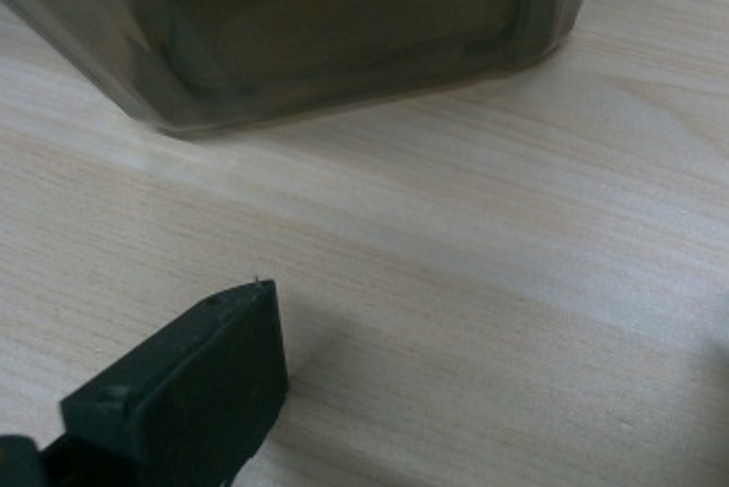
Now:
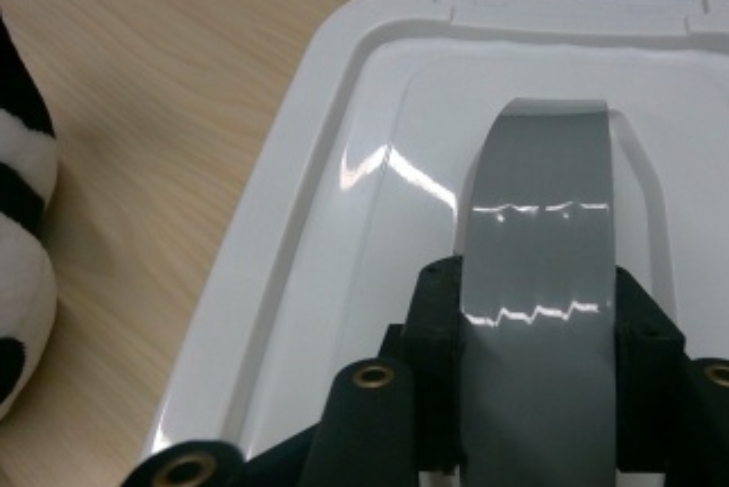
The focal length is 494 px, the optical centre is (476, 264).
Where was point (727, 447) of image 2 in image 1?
on the gripper
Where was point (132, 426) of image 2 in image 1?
out of view
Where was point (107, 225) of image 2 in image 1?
out of view
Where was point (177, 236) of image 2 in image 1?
out of view
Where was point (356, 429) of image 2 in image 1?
on the gripper
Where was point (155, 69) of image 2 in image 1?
out of view
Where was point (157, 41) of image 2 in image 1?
out of view
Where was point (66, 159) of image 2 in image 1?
out of view
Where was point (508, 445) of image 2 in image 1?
out of view
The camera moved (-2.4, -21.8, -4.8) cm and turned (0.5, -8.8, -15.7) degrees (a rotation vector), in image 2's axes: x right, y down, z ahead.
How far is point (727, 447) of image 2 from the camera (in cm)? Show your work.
In image 1: it moves with the camera, so can't triangulate
Depth ≈ 5.7 cm
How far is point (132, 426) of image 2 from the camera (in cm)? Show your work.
In image 1: out of view, so can't triangulate
Depth ≈ 23.3 cm
